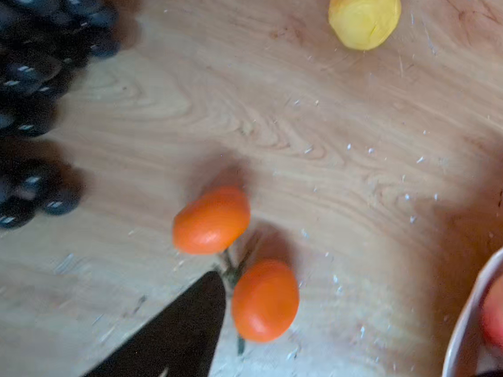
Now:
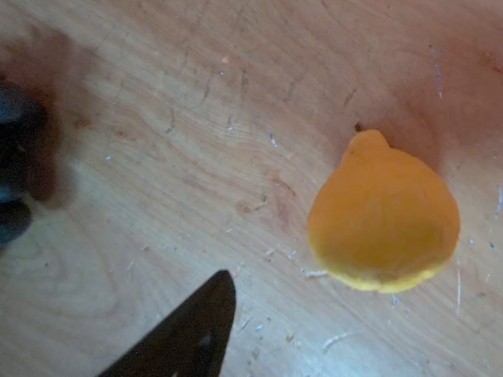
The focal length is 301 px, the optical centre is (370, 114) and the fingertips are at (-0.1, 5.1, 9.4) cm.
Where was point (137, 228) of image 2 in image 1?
[198, 54]
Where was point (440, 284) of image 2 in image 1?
[391, 62]
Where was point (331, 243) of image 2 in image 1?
[344, 19]
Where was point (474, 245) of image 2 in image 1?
[403, 41]
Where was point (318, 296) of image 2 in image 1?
[328, 78]
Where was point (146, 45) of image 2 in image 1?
out of view
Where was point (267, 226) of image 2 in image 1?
[291, 43]
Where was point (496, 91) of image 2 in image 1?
out of view
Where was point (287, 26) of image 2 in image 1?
out of view
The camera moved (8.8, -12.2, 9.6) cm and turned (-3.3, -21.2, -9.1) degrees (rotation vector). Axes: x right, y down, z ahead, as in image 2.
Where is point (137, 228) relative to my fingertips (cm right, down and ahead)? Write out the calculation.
Match in image 1: (198, 54)
Lens distortion: small
With the camera's turn undone = (198, 54) rotated by (3.3, 21.2, 9.1) degrees = (334, 28)
Shift in y = 28 − 228 = -200 px
Pixels from centre = 28 − 114 = -86 px
Depth = (focal length × move down − pixels from centre × move ahead) / shift = (301 × (-12.2) − (-86) × 9.6) / (-200) = (-3672.2 − (-825.6)) / (-200) = -2846.6 / (-200) = 14.2 cm
Right of the camera ≈ -11.0 cm
Down from the camera ≈ 5.1 cm
Offset = (right, down, depth) − fingertips = (-11.0, 5.1, 14.2) − (-0.1, 5.1, 9.4) = (-10.9, 0.0, 4.8) cm
Between the fingers? no
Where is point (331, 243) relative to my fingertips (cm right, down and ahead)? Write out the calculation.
Match in image 1: (344, 19)
Lens distortion: small, but non-square pixels can throw off triangulation
Depth by eye ≈ 9.9 cm
Right of the camera ≈ -1.3 cm
Down from the camera ≈ 4.0 cm
Offset = (right, down, depth) − fingertips = (-1.3, 4.0, 9.9) − (-0.1, 5.1, 9.4) = (-1.2, -1.1, 0.5) cm
Between the fingers? maybe
